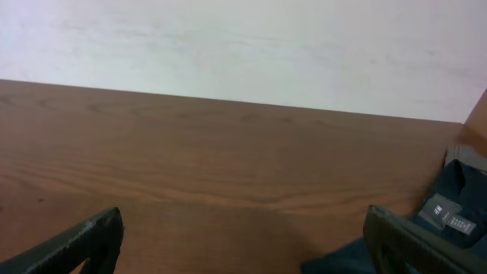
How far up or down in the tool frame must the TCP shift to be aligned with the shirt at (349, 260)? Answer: down by 0.157 metres
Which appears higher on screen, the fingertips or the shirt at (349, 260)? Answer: the fingertips
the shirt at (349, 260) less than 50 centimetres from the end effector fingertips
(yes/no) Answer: yes
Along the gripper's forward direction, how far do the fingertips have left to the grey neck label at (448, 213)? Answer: ~0.161 metres
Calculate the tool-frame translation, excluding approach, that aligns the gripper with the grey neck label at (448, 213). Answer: right by 0.251 metres, then down by 0.138 metres
